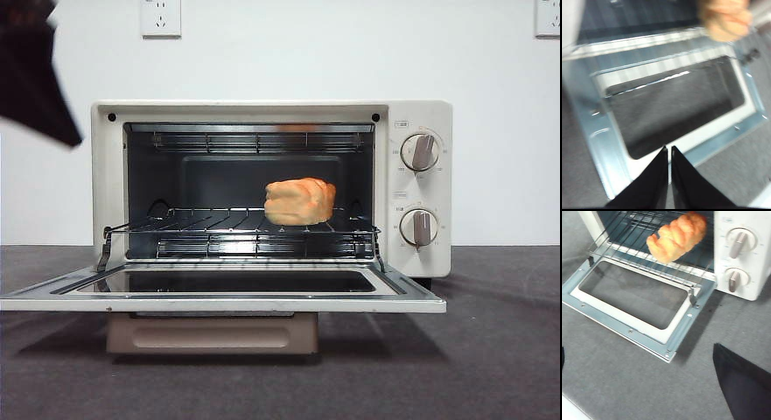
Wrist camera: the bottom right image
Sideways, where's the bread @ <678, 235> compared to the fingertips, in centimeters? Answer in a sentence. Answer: Lining my fingers up with the bread @ <678, 235> takes a sideways move of 6.5 cm right.
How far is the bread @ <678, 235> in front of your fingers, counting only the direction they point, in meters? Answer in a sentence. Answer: Depth-wise, along the approach, the bread @ <678, 235> lies in front of the fingers by 0.280 m.
